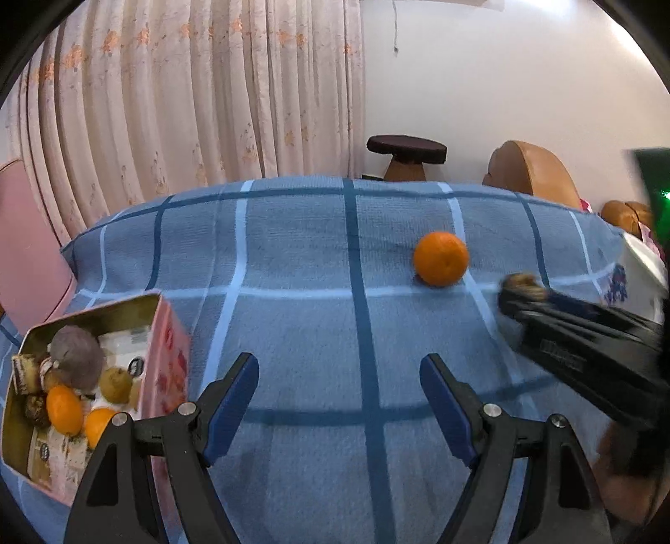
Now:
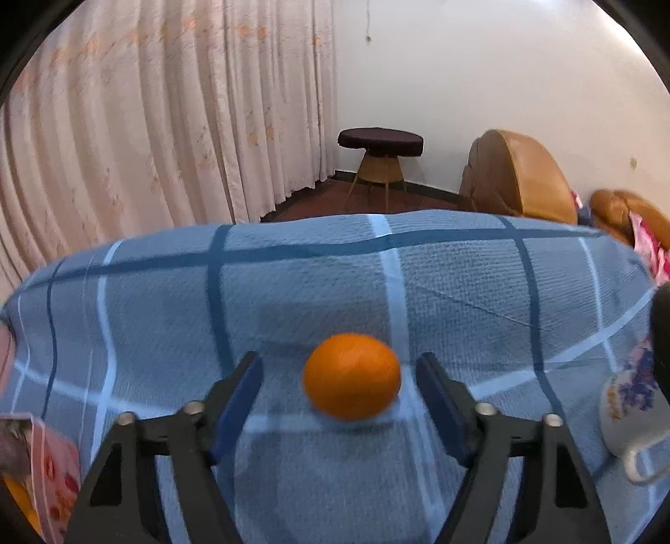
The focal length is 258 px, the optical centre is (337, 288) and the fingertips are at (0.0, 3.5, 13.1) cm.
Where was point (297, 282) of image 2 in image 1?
[402, 210]
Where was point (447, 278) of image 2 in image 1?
[485, 217]
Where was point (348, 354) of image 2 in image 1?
[443, 238]
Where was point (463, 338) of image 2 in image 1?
[497, 254]
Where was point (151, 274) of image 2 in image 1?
[296, 197]
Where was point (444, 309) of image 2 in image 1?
[485, 235]
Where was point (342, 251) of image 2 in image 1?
[427, 196]
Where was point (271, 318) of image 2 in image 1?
[388, 228]
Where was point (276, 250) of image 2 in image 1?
[388, 192]
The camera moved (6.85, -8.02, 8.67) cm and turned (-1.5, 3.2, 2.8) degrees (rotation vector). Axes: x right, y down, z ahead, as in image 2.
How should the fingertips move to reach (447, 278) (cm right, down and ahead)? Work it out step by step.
Match in image 1: (485, 217)
Lens distortion: too large to triangulate
Depth by eye ≈ 14.6 cm
Right of the camera ≈ 6.7 cm
Down from the camera ≈ -0.6 cm
From the fingertips = (right, down, depth) − fingertips = (6.7, -0.6, 14.6) − (0.0, 3.5, 13.1) = (6.7, -4.1, 1.5) cm
Between the fingers? no
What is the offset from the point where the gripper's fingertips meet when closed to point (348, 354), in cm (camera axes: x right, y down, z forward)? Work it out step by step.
Match in image 1: (443, 238)
Lens distortion: small
Corrected for the turn = (443, 238) rotated by (1.5, -3.2, -2.8) degrees = (424, 227)
Disparity in y = 227 − 354 = -127 px
Pixels from centre = 227 − 288 = -61 px
Depth = (focal length × move down − pixels from centre × move ahead) / disparity = (258 × (-8.02) − (-61) × 8.67) / (-127) = (-2069.16 − (-528.87)) / (-127) = -1540.29 / (-127) = 12.1 cm
Right of the camera = (x − centre x) × depth / focal length = (348 − 337) × 12.1 / 258 = 0.5 cm
Down from the camera = (y − centre y) × depth / focal length = (354 − 288) × 12.1 / 258 = 3.1 cm
From the fingertips = (right, down, depth) − fingertips = (0.5, 3.1, 12.1) − (0.0, 3.5, 13.1) = (0.5, -0.4, -1.0) cm
Between the fingers? yes
